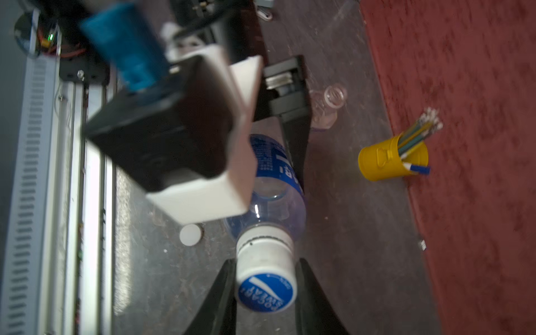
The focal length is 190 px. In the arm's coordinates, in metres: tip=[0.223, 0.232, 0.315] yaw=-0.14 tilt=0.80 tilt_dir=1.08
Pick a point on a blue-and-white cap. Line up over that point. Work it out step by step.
Blue-and-white cap: pixel (265, 289)
Spot straight below the gripper: (266, 271)
Offset right in the image ≈ -0.005 m
Offset up in the image ≈ -0.004 m
Image right, in the arm's axes = (cos(yaw), sin(yaw)) = (cos(-0.14), sin(-0.14)) = (0.990, -0.140)
Image up, in the arm's axes = (-sin(yaw), cos(yaw)) = (0.140, 0.990)
Move = offset right × image right + offset up × image up = -0.005 × (0.990, -0.140) + (-0.004) × (0.140, 0.990) = (-0.006, -0.003) m
Goal = tip + move = (0.223, 0.232) + (-0.006, -0.003) = (0.217, 0.229) m
Distance to move = √((-0.006)² + (-0.003)²) = 0.007 m
Lined up already (within 0.02 m)? 0.007 < 0.02, so yes
